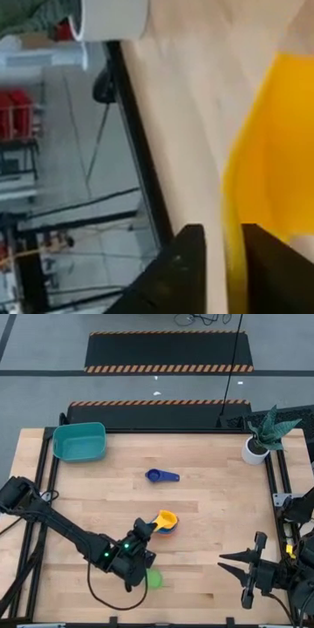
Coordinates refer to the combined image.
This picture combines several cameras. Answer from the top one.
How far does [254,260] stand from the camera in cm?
8.7

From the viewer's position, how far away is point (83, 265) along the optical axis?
11.903 ft

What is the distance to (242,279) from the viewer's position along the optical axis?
93 mm

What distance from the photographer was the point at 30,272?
279.0 cm

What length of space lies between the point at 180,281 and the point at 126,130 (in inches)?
22.73

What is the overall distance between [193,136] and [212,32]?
0.359 feet

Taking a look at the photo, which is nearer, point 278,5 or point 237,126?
point 278,5

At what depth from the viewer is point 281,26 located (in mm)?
320

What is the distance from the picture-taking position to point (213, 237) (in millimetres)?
469

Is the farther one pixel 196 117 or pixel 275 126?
pixel 196 117

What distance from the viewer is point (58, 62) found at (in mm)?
4907

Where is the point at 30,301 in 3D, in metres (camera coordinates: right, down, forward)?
(-0.687, 0.792, 2.718)

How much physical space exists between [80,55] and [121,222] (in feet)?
6.64

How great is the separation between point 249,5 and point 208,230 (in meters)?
0.22

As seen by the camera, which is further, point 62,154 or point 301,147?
point 62,154

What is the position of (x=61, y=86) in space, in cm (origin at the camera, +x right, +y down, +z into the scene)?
(-96.5, -71.4, 505.6)

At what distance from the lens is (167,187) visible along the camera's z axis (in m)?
0.58
